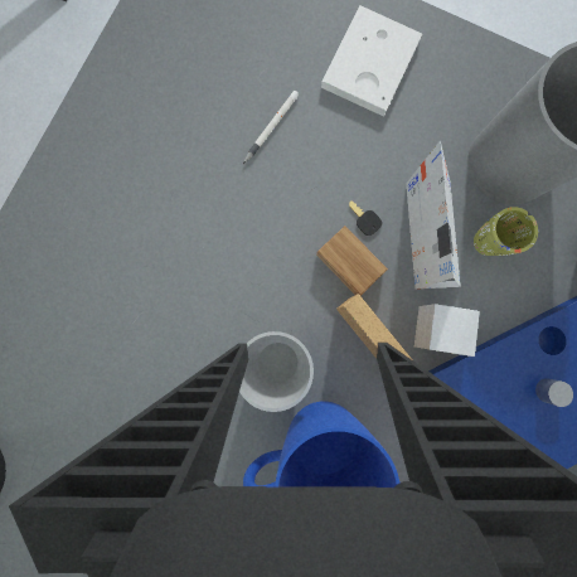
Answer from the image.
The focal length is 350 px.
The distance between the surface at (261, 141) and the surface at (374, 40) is 18.1 cm.
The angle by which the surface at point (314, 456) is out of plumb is 90°.
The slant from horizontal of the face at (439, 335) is 1°.
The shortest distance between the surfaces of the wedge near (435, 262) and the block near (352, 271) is 3.5 cm.
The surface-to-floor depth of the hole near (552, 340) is 1.7 cm.
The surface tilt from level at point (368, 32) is 2°.
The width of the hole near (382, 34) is 1.3 cm.
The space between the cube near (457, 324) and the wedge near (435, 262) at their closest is 2.0 cm.
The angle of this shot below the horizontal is 84°.
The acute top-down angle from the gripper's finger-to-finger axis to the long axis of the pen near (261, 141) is 55°.
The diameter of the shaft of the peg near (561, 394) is 2.5 cm.
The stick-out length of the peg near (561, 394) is 1.9 cm.
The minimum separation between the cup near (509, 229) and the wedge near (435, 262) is 2.0 cm.
